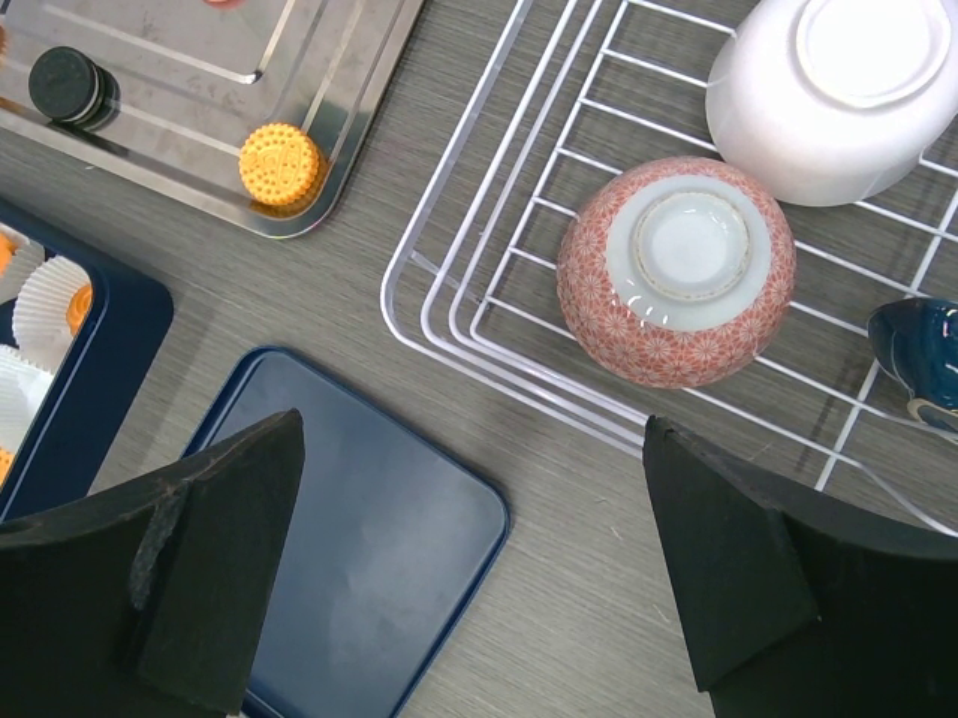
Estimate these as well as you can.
[request] Sweeping sideways from the photo's centre, which direction gets you to the edge without ever passing the round orange cookie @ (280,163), right or left?
[reply] Right.
[request] If a gripper carried one of them right in front of its camera, which would leave more of the scene visible, the red patterned bowl @ (677,261) or the round orange cookie?
[reply] The round orange cookie.
[request] Suppose the picture is shown in a mirror. Does the round orange cookie then appear on the right?
[reply] Yes.
[request] Which of the round orange cookie or the red patterned bowl @ (677,261) would be the wrong answer to 'which is smaller in real life?'
[reply] The red patterned bowl.
